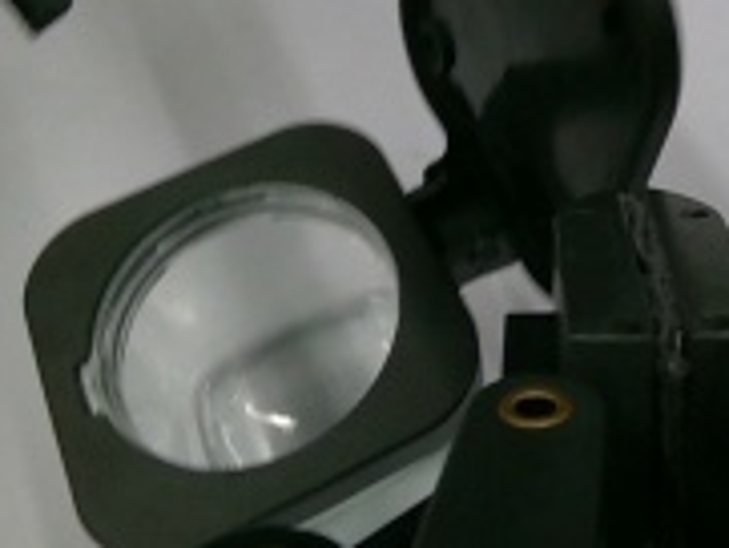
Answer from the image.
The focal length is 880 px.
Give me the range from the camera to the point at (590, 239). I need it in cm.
Its depth is about 9.3 cm.
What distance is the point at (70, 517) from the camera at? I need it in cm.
Looks like 25.0 cm.
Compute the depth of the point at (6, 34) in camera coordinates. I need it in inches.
Depth: 12.8 in.
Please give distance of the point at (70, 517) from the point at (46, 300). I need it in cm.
Roughly 9.1 cm in a straight line.
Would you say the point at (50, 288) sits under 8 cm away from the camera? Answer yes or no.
no
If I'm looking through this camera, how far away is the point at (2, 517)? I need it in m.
Close to 0.254 m.
